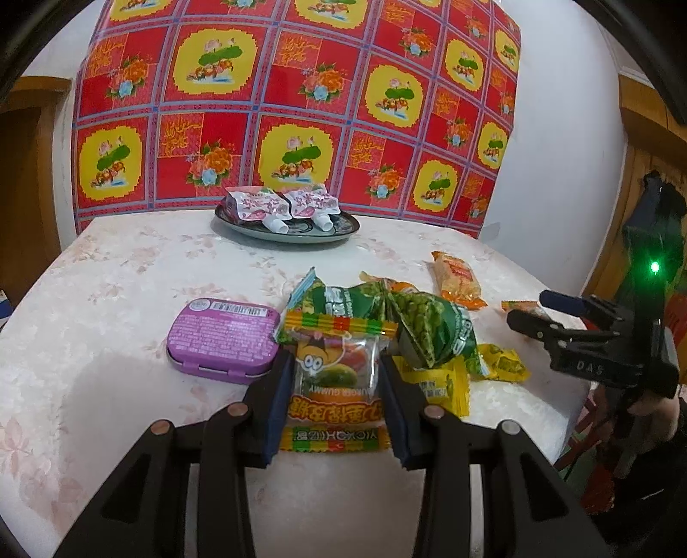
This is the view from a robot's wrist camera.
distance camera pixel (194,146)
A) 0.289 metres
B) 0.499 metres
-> A) 0.289 metres
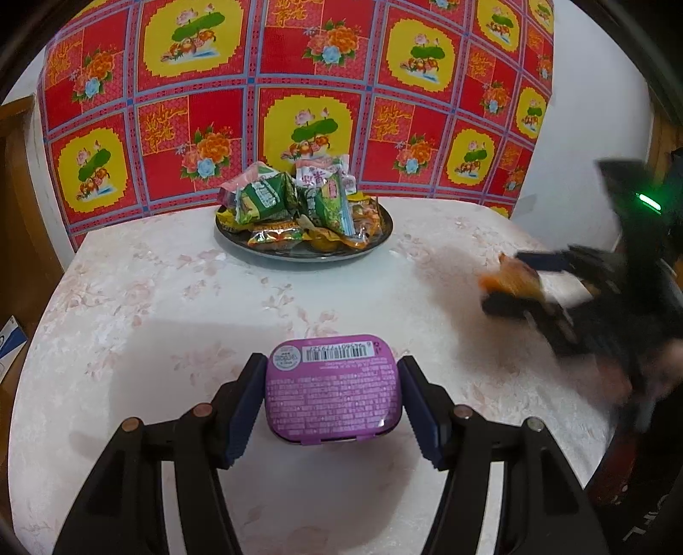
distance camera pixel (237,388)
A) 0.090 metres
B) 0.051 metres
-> A) 0.090 metres
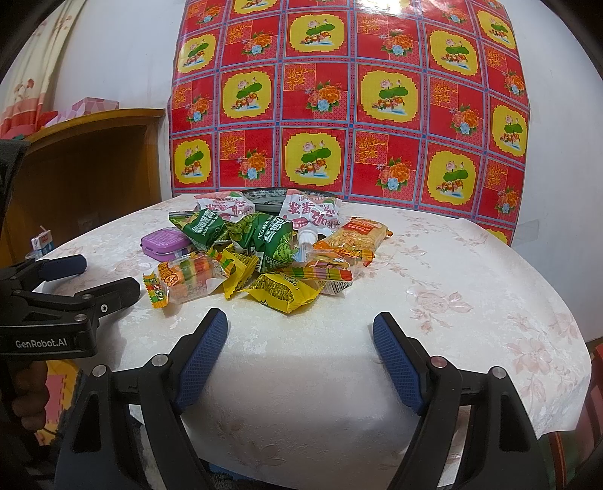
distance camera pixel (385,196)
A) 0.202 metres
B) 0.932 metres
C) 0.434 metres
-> C) 0.434 metres
